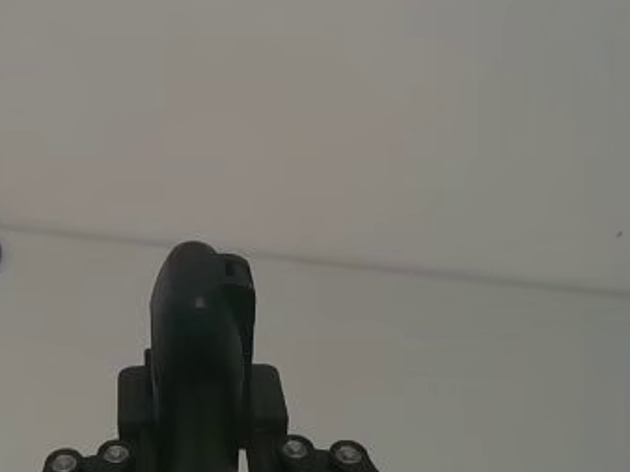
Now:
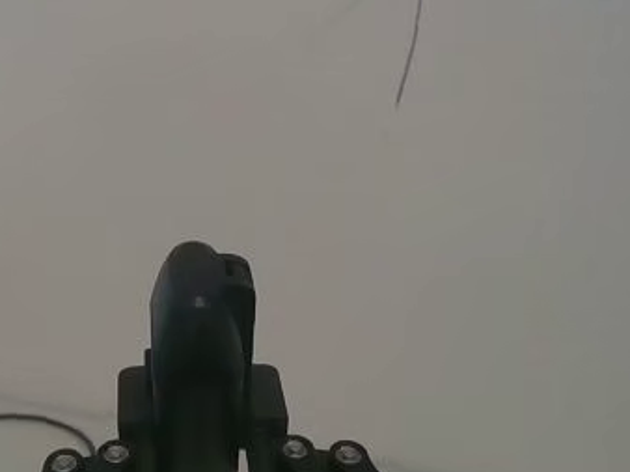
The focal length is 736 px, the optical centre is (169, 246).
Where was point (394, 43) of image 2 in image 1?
out of view
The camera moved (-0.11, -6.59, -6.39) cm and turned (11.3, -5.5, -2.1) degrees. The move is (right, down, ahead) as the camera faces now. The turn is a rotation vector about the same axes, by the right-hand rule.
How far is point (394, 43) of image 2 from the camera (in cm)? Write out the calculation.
In image 1: out of view, so can't triangulate
Depth ≈ 56.2 cm
